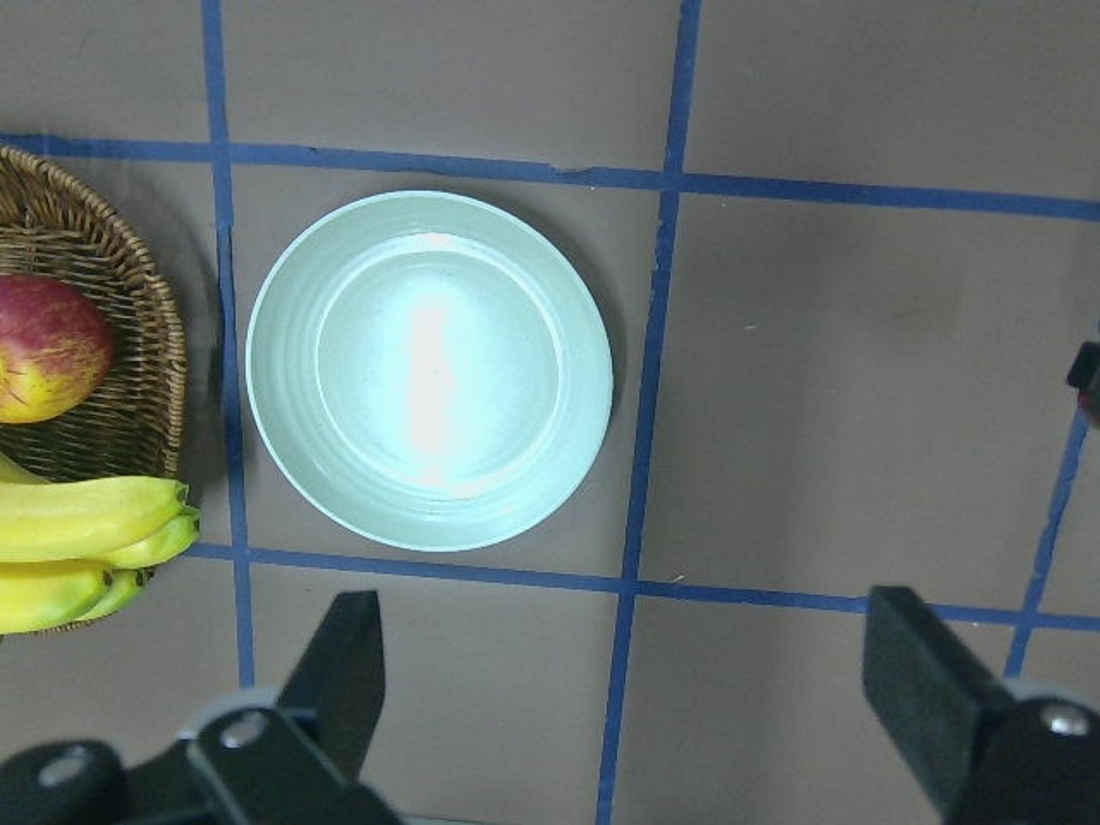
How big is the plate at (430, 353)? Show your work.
Actual size ~ 19.5 cm
Edges: (246, 371), (611, 371)
Apparent size = 611 - 246 = 365 px
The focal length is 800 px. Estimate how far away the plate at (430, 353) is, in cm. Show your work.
Distance from the camera = focal length * actual size / apparent size = 800 * 19.5 / 365 = 42.7 cm
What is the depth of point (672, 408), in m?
0.452
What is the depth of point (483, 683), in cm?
51.0
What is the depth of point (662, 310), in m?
0.436
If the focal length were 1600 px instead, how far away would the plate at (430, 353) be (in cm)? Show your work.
Distance from the camera = focal length * actual size / apparent size = 1600 * 19.5 / 365 = 85.5 cm
